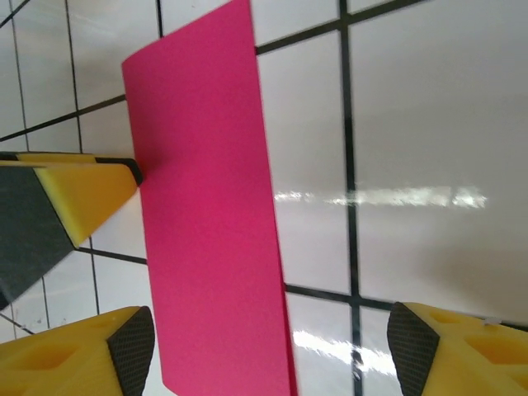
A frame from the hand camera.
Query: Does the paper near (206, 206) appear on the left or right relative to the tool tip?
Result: I'm going with left.
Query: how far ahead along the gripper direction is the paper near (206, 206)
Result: 3.0 in ahead.
